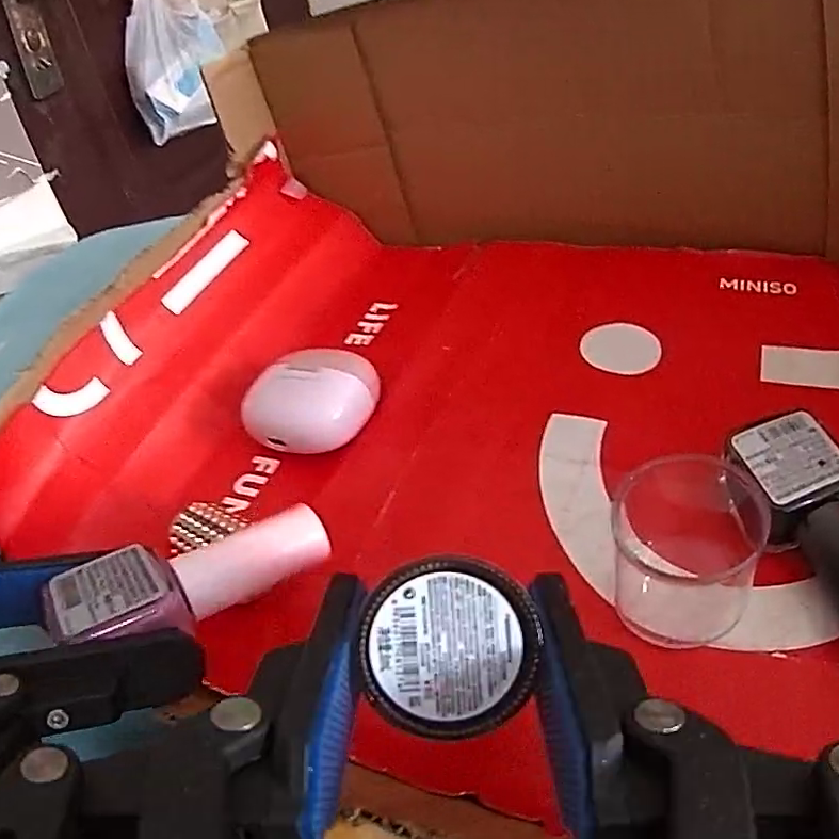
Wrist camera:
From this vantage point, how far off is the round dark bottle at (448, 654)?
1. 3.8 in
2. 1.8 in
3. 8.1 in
1
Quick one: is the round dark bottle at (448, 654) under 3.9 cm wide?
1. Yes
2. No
1
